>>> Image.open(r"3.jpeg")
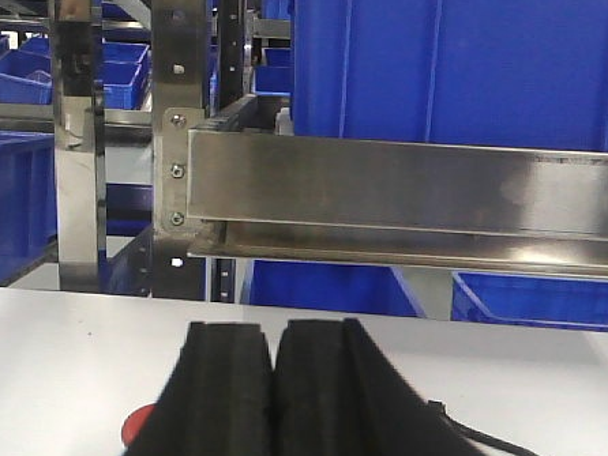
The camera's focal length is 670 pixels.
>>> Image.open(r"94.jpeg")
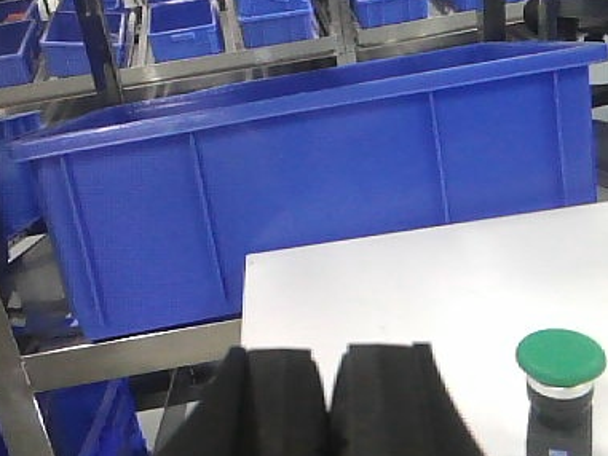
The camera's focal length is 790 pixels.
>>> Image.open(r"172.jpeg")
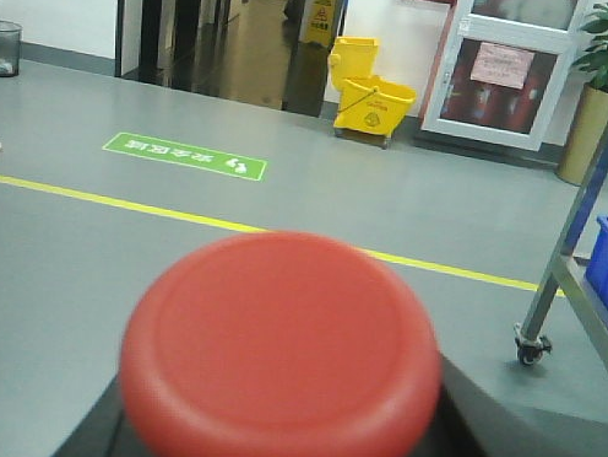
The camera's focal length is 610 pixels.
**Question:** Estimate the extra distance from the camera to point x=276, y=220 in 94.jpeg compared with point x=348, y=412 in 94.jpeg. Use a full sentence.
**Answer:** Relative to the camera, point x=276, y=220 in 94.jpeg is deeper than point x=348, y=412 in 94.jpeg by 21.1 inches.

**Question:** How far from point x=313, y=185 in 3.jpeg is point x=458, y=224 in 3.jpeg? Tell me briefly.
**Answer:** Point x=458, y=224 in 3.jpeg and point x=313, y=185 in 3.jpeg are 4.5 inches apart.

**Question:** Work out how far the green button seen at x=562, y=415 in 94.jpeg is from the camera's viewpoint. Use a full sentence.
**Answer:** The green button seen at x=562, y=415 in 94.jpeg has a depth from the camera of 13.2 inches.

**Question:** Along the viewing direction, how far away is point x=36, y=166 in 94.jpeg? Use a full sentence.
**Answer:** The photo places point x=36, y=166 in 94.jpeg at a depth of 24.0 inches.

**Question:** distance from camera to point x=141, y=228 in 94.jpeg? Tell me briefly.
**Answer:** Point x=141, y=228 in 94.jpeg lies at roughly 24.5 inches from the camera.

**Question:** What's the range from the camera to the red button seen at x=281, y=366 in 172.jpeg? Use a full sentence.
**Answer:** By my estimate, the red button seen at x=281, y=366 in 172.jpeg is 2.9 inches from the camera.

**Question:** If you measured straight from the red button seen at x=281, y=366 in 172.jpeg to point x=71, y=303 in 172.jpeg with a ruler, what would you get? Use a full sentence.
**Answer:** The estimated distance from point x=71, y=303 in 172.jpeg to the red button seen at x=281, y=366 in 172.jpeg is 70.5 inches.

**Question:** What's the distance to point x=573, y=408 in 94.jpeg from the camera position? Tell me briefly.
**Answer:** From the lens, point x=573, y=408 in 94.jpeg is about 13.1 inches away.

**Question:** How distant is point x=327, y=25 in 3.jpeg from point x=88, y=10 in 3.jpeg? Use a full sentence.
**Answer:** Taking depth into account, point x=88, y=10 in 3.jpeg and point x=327, y=25 in 3.jpeg are 8.5 inches apart.

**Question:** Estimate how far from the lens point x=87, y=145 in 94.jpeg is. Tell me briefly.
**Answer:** The depth of point x=87, y=145 in 94.jpeg is 23.5 inches.

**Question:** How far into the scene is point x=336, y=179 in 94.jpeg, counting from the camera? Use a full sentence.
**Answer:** The photo places point x=336, y=179 in 94.jpeg at a depth of 24.5 inches.

